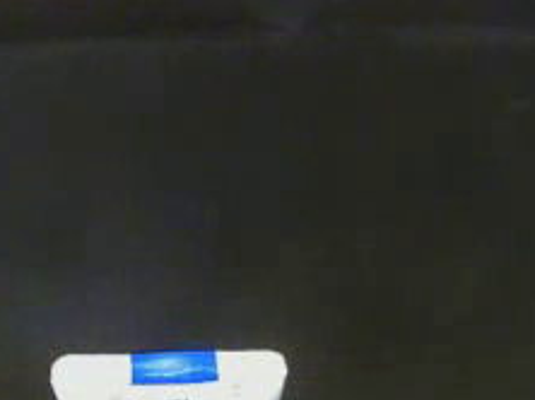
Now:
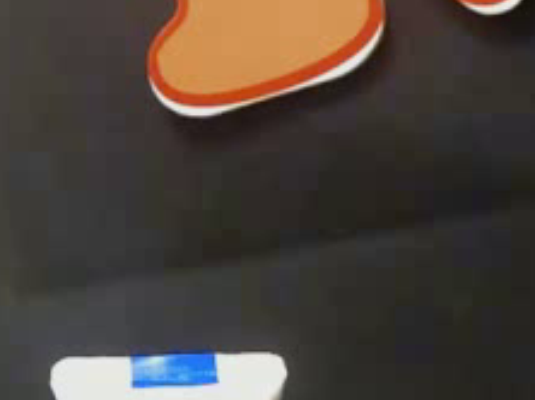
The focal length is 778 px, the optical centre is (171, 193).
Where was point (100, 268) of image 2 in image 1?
out of view
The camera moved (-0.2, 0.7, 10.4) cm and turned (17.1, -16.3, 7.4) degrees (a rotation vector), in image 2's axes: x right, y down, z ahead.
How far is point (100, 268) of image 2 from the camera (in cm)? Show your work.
Match in image 1: out of view, so can't triangulate
Estimated depth ≈ 38.7 cm
